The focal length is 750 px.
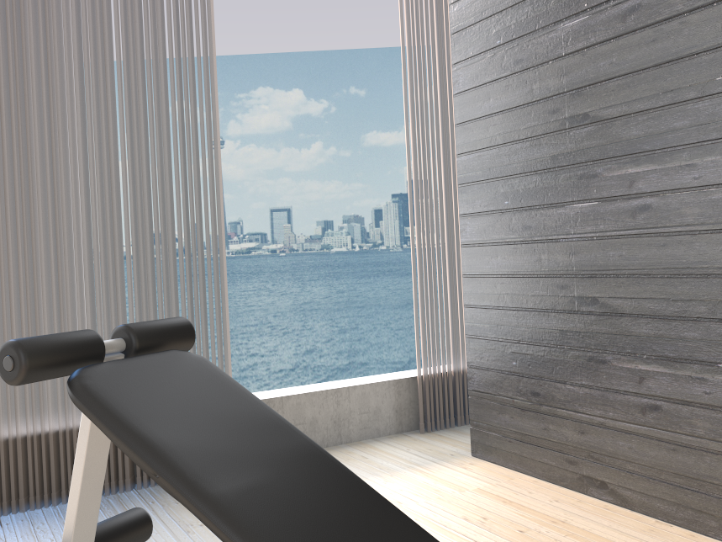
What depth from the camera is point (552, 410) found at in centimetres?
270

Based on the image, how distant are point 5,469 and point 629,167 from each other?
239cm

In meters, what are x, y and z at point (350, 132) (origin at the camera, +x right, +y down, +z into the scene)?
(-0.47, -6.00, 32.22)

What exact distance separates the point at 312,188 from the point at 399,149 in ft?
13.6

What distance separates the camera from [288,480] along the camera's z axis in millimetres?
1310

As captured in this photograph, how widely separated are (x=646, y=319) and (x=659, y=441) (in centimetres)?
38

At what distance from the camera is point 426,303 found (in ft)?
11.8

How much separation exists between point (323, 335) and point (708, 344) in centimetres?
3053

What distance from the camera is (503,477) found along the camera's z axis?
9.28 ft

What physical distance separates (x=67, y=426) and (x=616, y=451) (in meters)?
1.96

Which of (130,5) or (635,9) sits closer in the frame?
(635,9)

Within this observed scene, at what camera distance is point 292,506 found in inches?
49.1

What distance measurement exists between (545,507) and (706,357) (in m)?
0.75

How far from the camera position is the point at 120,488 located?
2.89 meters

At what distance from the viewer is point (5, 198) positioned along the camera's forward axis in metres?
2.71

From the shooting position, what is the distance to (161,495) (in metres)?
2.84

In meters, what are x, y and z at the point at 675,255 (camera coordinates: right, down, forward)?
(0.94, -0.05, 2.21)

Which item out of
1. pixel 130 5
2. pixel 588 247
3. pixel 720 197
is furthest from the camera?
pixel 130 5

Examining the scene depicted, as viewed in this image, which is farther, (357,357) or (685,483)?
(357,357)

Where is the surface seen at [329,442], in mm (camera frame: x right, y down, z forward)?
(-145, 780, 3421)

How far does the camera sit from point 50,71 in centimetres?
278

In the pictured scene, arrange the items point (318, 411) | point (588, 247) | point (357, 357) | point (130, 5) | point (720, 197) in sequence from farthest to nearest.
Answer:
point (357, 357) → point (318, 411) → point (130, 5) → point (588, 247) → point (720, 197)
